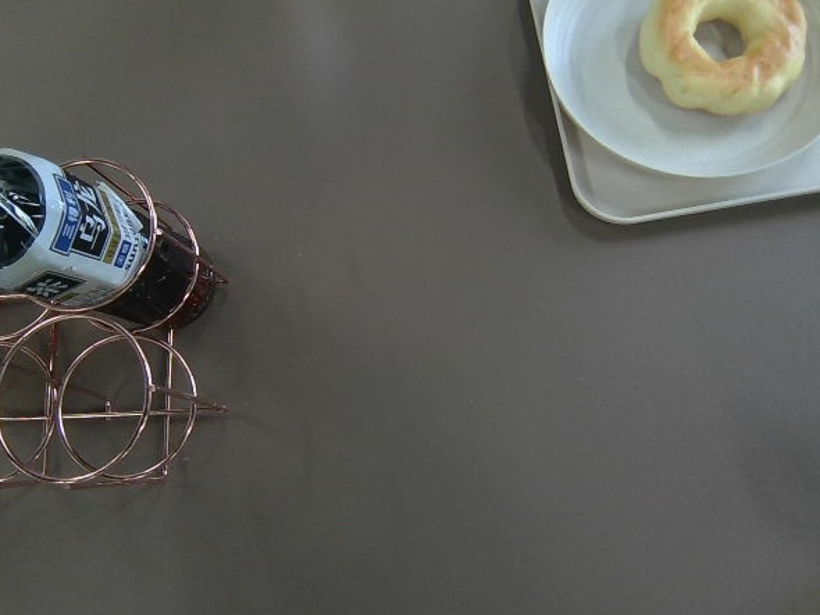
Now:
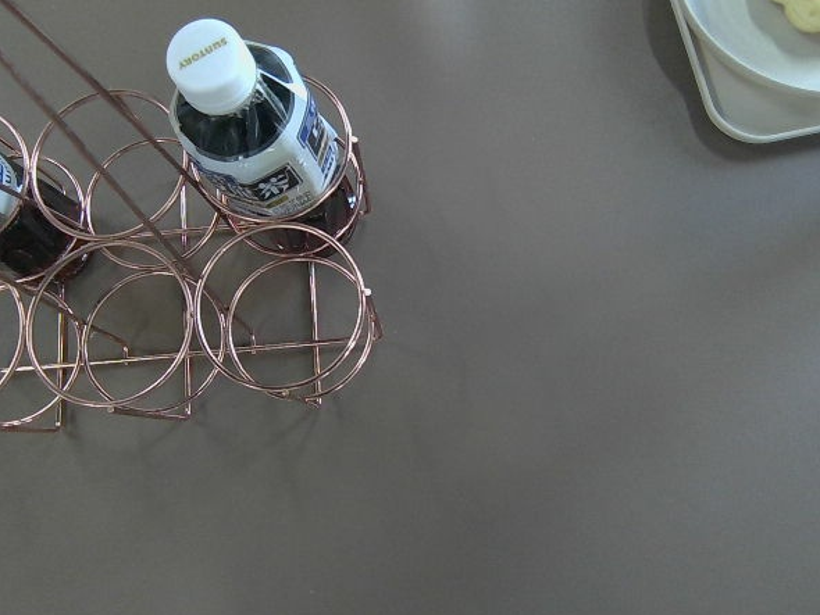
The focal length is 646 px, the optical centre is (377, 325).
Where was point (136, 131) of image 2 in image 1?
hidden
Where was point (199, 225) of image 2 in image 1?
hidden
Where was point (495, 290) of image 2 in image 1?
[345, 367]
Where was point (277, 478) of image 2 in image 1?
[118, 546]
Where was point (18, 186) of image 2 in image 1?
out of view
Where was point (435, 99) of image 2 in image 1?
[305, 168]
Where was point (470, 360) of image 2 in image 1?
[314, 437]
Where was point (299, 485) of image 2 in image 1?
[139, 554]
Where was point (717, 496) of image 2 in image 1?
[549, 593]
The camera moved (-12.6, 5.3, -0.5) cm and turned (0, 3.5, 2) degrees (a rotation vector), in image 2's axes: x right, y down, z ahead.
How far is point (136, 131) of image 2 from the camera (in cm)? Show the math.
Match in image 1: hidden, so can't triangulate
Estimated depth ≈ 47.7 cm
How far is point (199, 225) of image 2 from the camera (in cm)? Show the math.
Match in image 1: hidden, so can't triangulate
Estimated depth ≈ 46.1 cm
